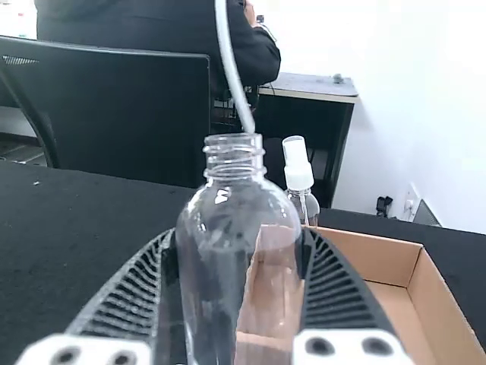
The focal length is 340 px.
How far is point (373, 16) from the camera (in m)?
1.522
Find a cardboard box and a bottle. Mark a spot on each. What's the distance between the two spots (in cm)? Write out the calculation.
Cardboard box: at (400, 274), depth ≈ 34.2 cm
Bottle: at (299, 178), depth ≈ 29.4 cm
Difference in the image plane ≈ 14.3 cm
Depth difference = 34.2 − 29.4 = 4.8 cm
Total distance = √(difference in the image plane² + depth difference²) = √(14.3² + 4.8²) = 15.1 cm
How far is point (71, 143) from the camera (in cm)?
81.0
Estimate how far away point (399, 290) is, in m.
0.344
